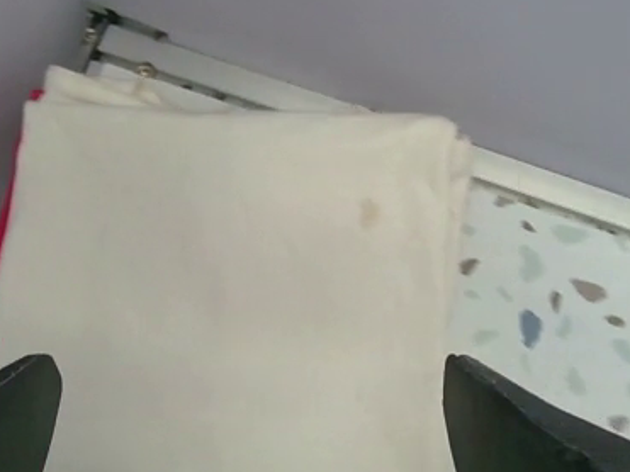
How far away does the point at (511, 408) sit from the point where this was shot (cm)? 10.9 cm.
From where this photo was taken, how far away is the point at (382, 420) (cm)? 31.7 cm.
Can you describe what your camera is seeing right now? A folded cream-coloured cloth with a small faint stain lies between my dark gripper fingers, on a white surface speckled with grey, green, brown and blue, next to a plain greyish wall or panel.
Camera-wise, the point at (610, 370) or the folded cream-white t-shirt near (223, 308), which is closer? The folded cream-white t-shirt near (223, 308).
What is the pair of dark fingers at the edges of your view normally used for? Gripping and picking up objects.
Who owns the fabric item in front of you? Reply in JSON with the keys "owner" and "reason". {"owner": null, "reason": "The photo doesn't show who owns the fabric, so I can't tell."}
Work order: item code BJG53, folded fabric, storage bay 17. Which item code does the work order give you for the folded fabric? The work order gives the item code BJG53.
